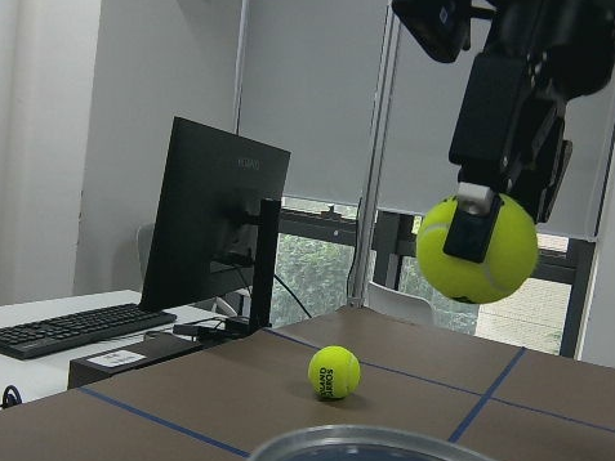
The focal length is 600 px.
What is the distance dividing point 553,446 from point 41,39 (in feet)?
7.214

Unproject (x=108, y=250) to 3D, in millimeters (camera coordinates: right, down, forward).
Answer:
(-773, 79, 2355)

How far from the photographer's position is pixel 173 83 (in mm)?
2543

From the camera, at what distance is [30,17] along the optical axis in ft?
7.368

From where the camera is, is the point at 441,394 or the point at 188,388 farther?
the point at 441,394

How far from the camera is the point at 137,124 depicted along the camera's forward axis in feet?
7.864

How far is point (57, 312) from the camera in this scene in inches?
54.54

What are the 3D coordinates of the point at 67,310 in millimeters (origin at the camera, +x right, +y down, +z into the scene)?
(-560, 189, 1409)

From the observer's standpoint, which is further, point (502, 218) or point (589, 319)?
point (589, 319)

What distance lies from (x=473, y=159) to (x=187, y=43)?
97.95 inches

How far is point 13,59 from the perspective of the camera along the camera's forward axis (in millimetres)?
2274

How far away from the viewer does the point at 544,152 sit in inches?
13.98

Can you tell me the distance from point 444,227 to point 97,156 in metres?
2.112

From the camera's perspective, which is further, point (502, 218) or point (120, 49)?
point (120, 49)

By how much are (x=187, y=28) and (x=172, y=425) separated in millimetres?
2244

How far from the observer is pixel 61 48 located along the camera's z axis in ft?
7.239

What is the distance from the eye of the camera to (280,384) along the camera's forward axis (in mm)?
801

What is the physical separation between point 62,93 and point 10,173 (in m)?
0.379

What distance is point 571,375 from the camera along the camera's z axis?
105.0 cm

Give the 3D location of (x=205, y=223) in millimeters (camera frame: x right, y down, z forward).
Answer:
(-182, -12, 1081)

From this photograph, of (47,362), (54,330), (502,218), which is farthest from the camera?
(54,330)

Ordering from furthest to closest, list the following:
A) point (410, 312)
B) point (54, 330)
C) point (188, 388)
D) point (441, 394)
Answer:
point (410, 312) > point (54, 330) > point (441, 394) > point (188, 388)

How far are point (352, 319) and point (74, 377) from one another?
56.9 cm
